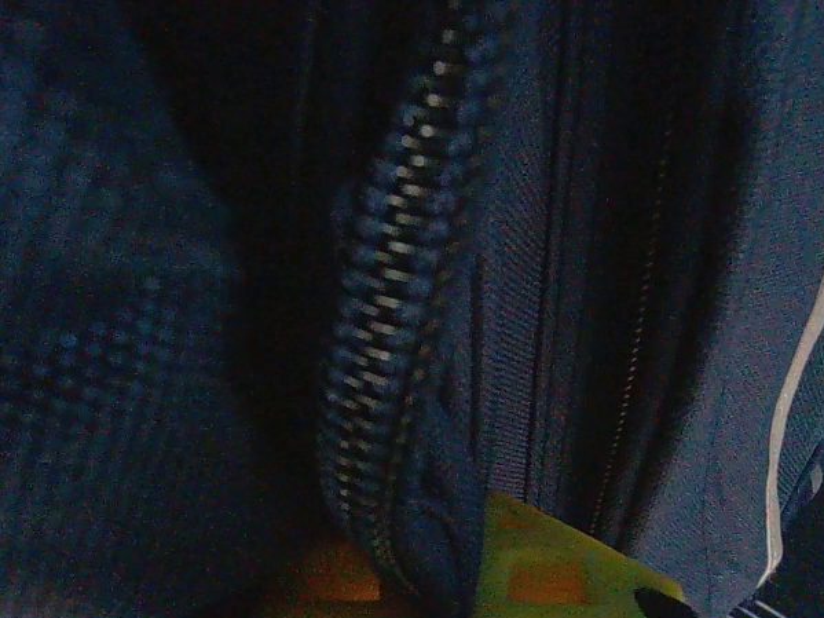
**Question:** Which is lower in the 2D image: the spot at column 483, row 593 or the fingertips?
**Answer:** The spot at column 483, row 593.

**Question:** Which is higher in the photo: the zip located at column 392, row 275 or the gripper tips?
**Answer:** The zip located at column 392, row 275.

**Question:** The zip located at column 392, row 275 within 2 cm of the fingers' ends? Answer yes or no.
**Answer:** No.

